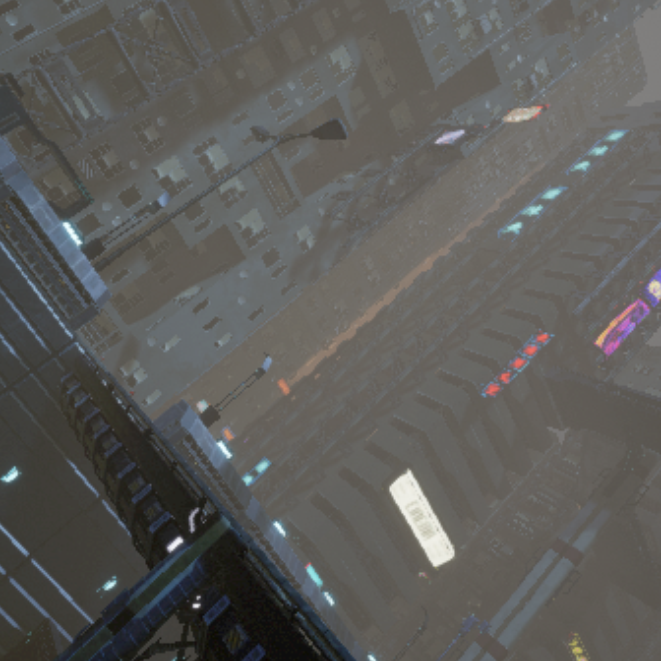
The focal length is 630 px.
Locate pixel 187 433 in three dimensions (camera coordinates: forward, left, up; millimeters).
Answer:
(27626, 6256, -4298)

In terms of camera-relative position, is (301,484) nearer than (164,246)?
No

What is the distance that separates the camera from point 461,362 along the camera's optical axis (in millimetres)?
56551

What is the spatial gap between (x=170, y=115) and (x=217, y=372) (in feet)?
133

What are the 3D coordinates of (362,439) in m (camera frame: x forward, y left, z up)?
(54.49, -2.45, -8.69)

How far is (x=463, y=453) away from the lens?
57077 mm

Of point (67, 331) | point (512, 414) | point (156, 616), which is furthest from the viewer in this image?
point (512, 414)

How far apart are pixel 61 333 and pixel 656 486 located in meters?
69.6

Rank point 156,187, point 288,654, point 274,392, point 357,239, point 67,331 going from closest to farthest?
1. point 288,654
2. point 67,331
3. point 156,187
4. point 357,239
5. point 274,392

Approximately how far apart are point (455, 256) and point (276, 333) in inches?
894

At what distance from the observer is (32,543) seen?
975 inches

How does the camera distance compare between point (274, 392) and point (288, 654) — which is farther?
point (274, 392)

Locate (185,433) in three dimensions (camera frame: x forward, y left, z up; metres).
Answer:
(27.57, 6.33, -4.29)

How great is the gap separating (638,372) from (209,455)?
64.2 metres

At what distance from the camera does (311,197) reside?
4641 centimetres

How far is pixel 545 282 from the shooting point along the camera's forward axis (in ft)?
197

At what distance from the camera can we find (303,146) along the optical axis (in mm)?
44487

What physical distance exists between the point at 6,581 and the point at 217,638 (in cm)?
1658

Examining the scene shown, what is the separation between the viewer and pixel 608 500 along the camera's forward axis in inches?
2099

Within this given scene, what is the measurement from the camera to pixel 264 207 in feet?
139

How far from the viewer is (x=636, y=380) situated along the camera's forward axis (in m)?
77.1

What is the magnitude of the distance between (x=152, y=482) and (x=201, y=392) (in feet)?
187

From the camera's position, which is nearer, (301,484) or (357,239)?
(357,239)
